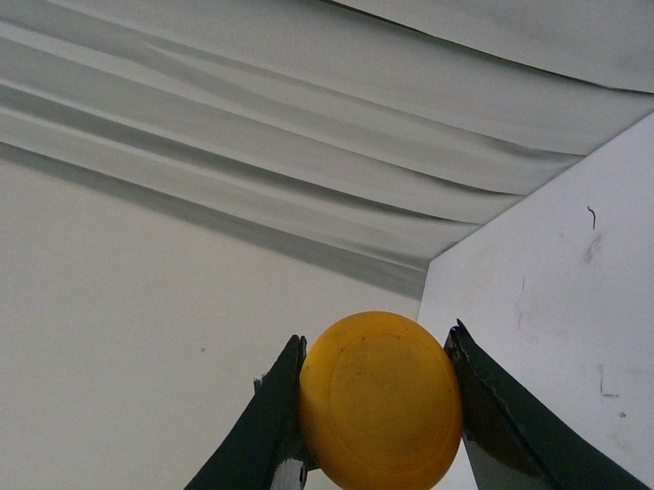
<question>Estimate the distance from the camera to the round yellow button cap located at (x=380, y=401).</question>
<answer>Somewhere near 7.8 cm.</answer>
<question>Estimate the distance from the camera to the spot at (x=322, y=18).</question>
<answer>Somewhere near 35.6 cm.</answer>
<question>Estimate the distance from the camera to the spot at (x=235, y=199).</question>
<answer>Somewhere near 80.9 cm.</answer>
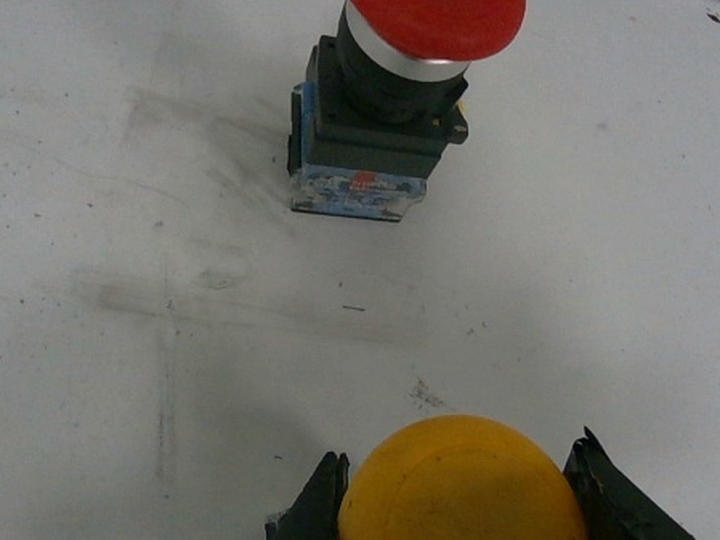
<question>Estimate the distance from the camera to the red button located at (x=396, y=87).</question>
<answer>Somewhere near 13.4 cm.</answer>
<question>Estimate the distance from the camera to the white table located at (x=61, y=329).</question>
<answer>Somewhere near 15.2 cm.</answer>
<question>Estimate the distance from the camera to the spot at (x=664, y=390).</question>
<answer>Somewhere near 18.9 cm.</answer>
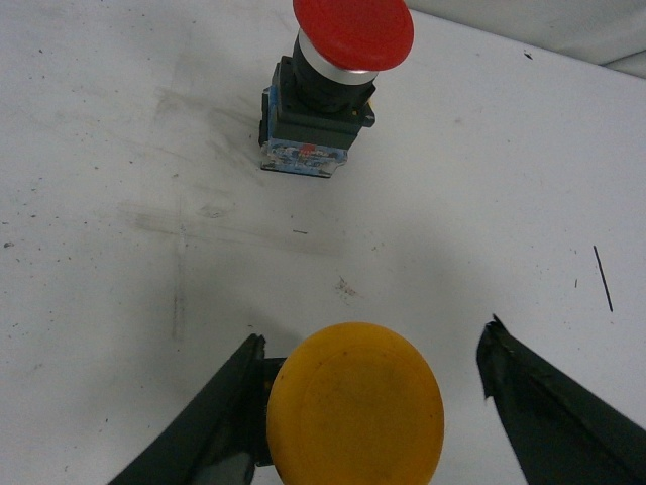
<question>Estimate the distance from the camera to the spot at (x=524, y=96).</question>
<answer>Somewhere near 24.9 cm.</answer>
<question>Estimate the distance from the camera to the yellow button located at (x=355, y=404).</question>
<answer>Somewhere near 7.6 cm.</answer>
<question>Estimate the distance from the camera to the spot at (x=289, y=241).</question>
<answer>Somewhere near 16.8 cm.</answer>
